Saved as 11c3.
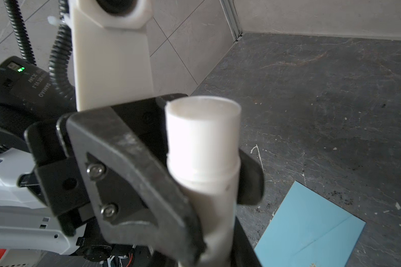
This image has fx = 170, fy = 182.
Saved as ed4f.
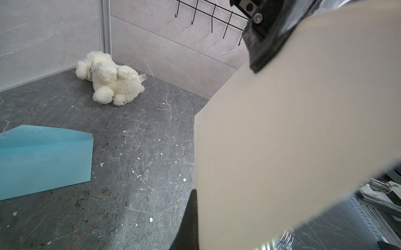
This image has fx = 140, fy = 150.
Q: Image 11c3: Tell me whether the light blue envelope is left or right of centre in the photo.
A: right
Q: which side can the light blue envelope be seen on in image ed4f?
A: left
